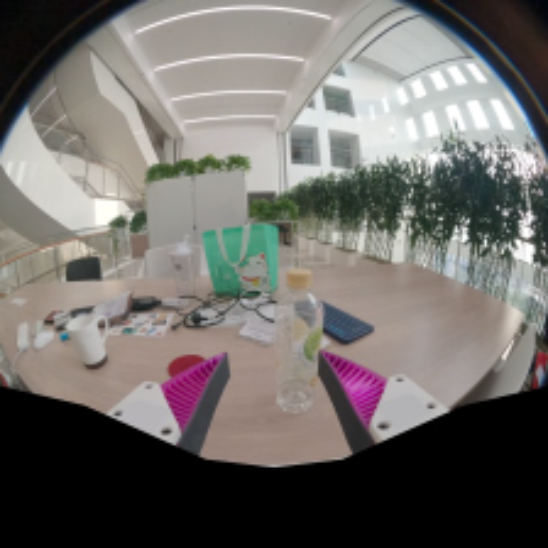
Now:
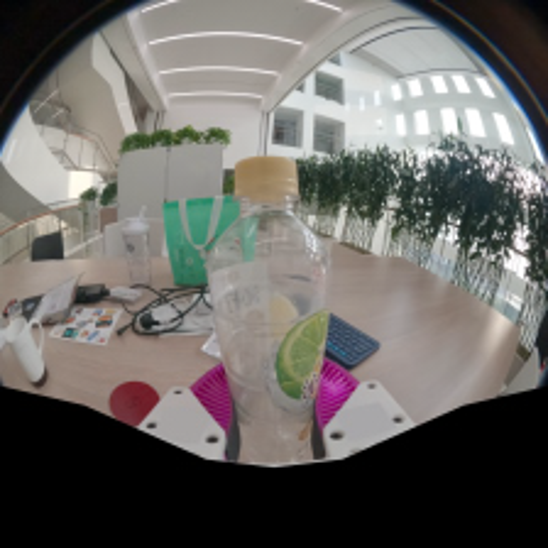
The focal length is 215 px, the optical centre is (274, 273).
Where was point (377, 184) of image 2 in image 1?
[392, 195]
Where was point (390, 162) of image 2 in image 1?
[401, 172]
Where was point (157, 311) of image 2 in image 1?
[204, 313]
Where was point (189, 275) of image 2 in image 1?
[227, 286]
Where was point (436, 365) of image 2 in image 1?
[423, 343]
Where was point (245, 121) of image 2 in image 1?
[263, 143]
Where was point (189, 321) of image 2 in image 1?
[228, 318]
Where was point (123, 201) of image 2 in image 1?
[152, 228]
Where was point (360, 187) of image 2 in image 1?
[377, 200]
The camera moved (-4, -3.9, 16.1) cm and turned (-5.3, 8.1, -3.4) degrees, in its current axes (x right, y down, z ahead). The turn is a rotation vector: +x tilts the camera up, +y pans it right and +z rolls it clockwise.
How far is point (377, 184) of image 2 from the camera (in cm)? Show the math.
Match in image 1: (392, 195)
Lens distortion: too large to triangulate
Depth ≈ 234.0 cm
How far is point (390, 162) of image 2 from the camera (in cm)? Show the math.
Match in image 1: (401, 172)
Lens distortion: too large to triangulate
Depth ≈ 213.0 cm
